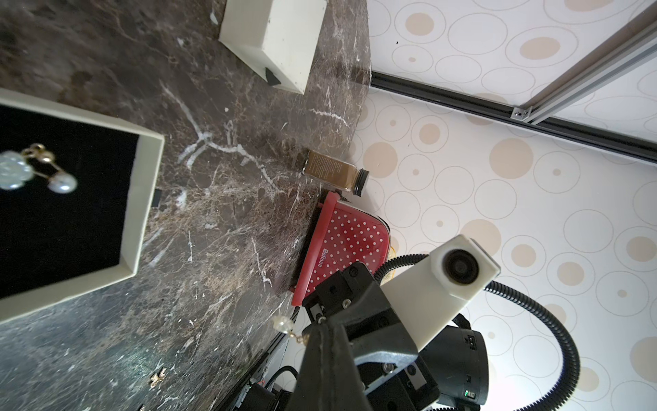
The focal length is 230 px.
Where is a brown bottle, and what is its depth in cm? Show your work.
Position in the image: (329, 170)
Endpoints: (306, 161), (364, 184)
Size in the image = √((364 − 306)² + (184 − 161)²) = 62 px
Real size ≈ 10.3 cm
Depth = focal length × real size ÷ size in the image = 230 × 10.3 ÷ 62 = 38.2 cm
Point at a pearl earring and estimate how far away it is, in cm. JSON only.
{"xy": [60, 184], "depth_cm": 9.1}
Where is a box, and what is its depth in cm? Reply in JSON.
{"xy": [270, 30], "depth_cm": 15.5}
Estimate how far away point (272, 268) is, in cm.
41.1
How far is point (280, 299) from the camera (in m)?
0.53
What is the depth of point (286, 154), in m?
0.32
